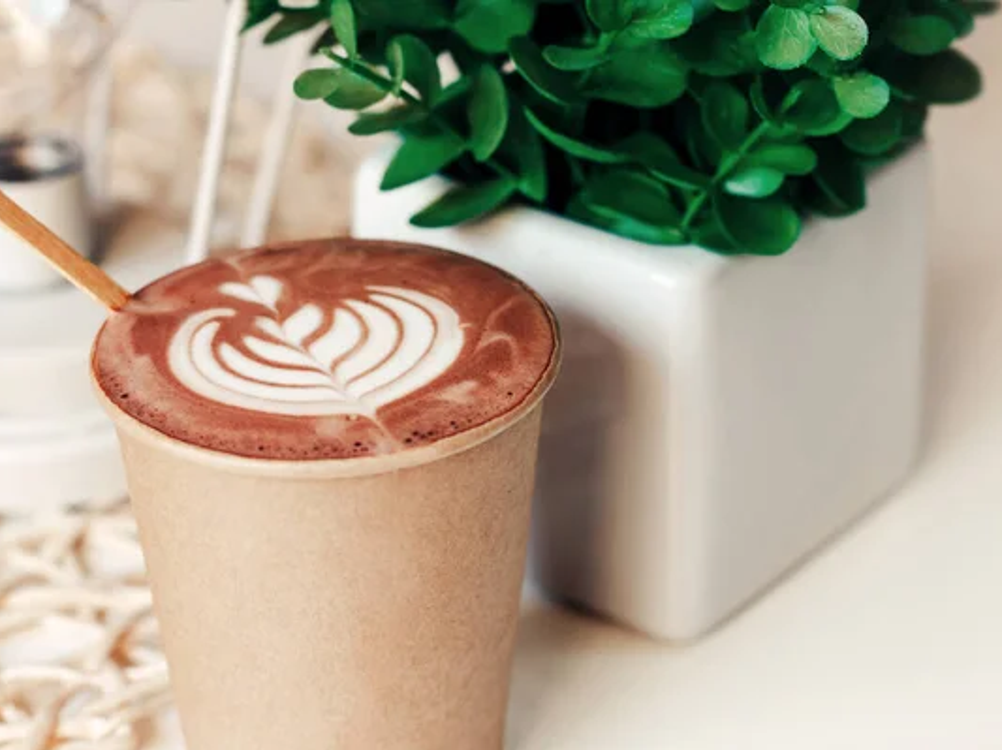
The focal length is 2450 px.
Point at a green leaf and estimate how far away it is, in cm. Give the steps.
Location: (630, 207)
Edges: (579, 192), (679, 222)
Span in pixels = √((679 − 579)² + (222 − 192)²) = 104 px
Physical span ≈ 2.1 cm
Depth = focal length × physical span / span in pixels = 2450 × 2.1 / 104 = 49.5 cm
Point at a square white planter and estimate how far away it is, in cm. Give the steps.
Location: (709, 397)
Edges: (546, 414), (918, 375)
Span in pixels = √((918 − 546)² + (414 − 375)²) = 374 px
Physical span ≈ 7.8 cm
Depth = focal length × physical span / span in pixels = 2450 × 7.8 / 374 = 51.1 cm
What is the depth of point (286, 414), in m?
0.43
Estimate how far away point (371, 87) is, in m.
0.48
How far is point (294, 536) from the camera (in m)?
0.43
